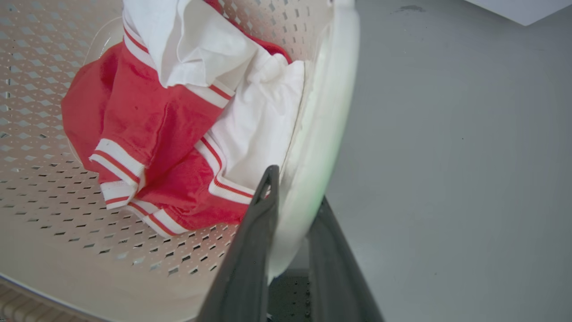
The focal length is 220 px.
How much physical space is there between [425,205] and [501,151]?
0.498ft

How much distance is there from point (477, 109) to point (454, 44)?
110mm

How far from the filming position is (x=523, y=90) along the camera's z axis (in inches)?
13.53

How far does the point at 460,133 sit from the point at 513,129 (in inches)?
3.65

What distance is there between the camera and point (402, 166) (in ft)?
1.158

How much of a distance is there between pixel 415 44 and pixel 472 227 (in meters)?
0.313

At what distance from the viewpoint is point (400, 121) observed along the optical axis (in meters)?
0.347

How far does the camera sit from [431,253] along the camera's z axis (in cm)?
35.6

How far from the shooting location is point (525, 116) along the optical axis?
34.5 cm

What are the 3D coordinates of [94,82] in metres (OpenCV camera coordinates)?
(-0.201, -0.080, 0.225)

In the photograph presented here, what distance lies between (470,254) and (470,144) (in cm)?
18.3

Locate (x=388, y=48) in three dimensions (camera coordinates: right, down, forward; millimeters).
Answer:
(162, -172, 340)

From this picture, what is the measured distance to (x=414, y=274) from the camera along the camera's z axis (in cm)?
35.7

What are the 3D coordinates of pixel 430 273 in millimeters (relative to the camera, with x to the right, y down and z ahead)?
(241, 189, 357)

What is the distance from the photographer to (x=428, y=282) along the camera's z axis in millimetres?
357

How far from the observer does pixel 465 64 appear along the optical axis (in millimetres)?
341

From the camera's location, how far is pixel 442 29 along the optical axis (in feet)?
1.117
